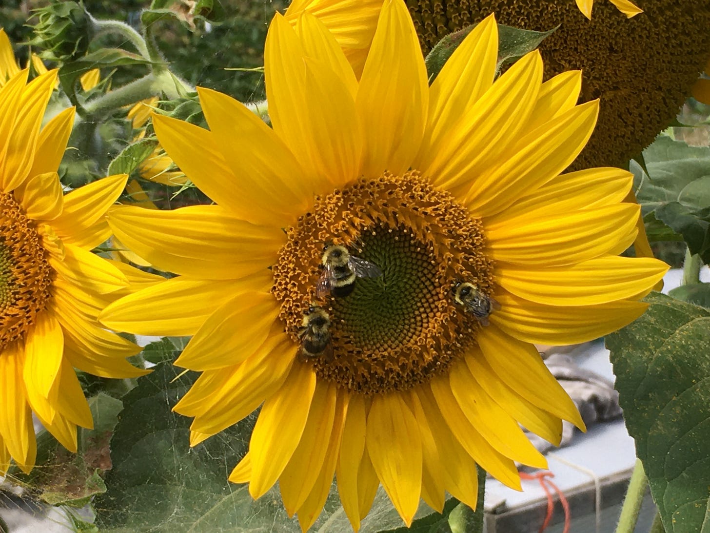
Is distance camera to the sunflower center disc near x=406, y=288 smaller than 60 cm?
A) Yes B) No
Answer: A)
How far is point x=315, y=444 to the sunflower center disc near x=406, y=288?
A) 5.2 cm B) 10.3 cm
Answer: A)
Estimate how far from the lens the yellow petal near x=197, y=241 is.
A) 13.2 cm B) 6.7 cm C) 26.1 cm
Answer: C)
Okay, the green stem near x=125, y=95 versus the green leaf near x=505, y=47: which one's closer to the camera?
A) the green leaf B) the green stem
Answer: A)
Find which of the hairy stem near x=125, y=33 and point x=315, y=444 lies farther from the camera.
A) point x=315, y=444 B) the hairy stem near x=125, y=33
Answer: B)
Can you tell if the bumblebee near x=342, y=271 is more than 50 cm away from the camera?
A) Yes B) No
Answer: B)
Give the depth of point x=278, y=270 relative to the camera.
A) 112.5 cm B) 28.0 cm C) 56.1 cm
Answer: B)
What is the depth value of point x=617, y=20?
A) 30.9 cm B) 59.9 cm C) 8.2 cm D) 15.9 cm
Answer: A)
